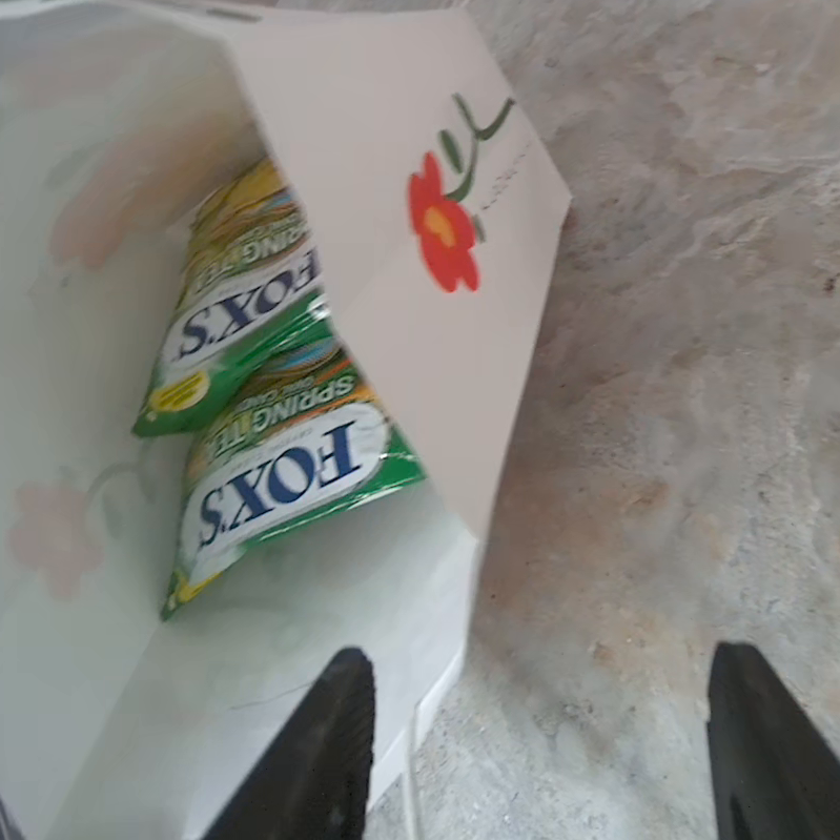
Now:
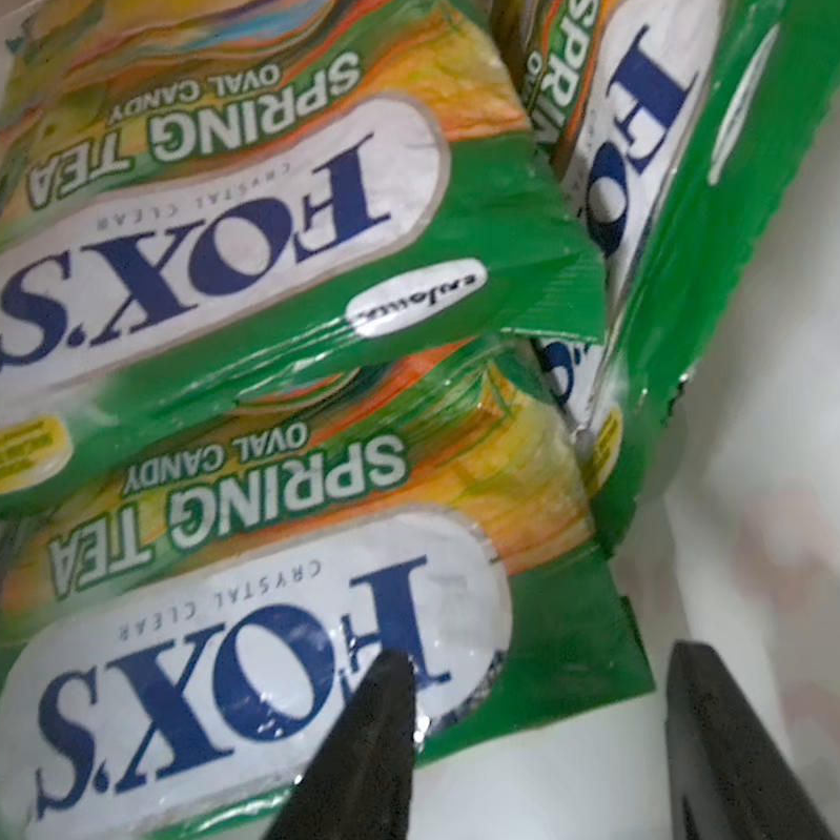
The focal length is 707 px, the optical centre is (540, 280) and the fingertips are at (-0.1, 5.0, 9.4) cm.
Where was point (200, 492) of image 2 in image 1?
[265, 409]
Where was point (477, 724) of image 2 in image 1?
[370, 485]
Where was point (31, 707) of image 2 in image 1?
[197, 508]
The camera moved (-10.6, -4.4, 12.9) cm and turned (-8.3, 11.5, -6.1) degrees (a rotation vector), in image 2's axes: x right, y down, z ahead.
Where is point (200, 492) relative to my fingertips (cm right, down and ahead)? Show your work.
In image 1: (265, 409)
Lens distortion: small
Without the rotation = (265, 409) rotated by (8.3, -11.5, 6.1) degrees = (82, 273)
Parallax in y = 273 - 492 = -219 px
Pixels from centre = 273 - 280 = -7 px
Depth = (focal length × move down - pixels from centre × move ahead) / parallax = (707 × (-4.4) - (-7) × 12.9) / (-219) = (-3110.8 - (-90.3)) / (-219) = -3020.5 / (-219) = 13.8 cm
Right of the camera ≈ -6.6 cm
Down from the camera ≈ 3.8 cm
From the fingertips = (right, down, depth) - fingertips = (-6.6, 3.8, 13.8) - (-0.1, 5.0, 9.4) = (-6.5, -1.2, 4.4) cm
If I closed now, would that point be between the fingertips? no
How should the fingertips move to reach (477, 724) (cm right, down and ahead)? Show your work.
In image 1: (370, 485)
Lens distortion: small
Without the rotation = (370, 485) rotated by (8.3, -11.5, 6.1) degrees = (201, 361)
Parallax in y = 361 - 724 = -363 px
Pixels from centre = 361 - 280 = 81 px
Depth = (focal length × move down - pixels from centre × move ahead) / parallax = (707 × (-4.4) - 81 × 12.9) / (-363) = (-3110.8 - 1044.9) / (-363) = -4155.7 / (-363) = 11.4 cm
Right of the camera ≈ -1.0 cm
Down from the camera ≈ 6.7 cm
From the fingertips = (right, down, depth) - fingertips = (-1.0, 6.7, 11.4) - (-0.1, 5.0, 9.4) = (-0.9, 1.7, 2.0) cm
If I closed now, would that point be between the fingertips? no
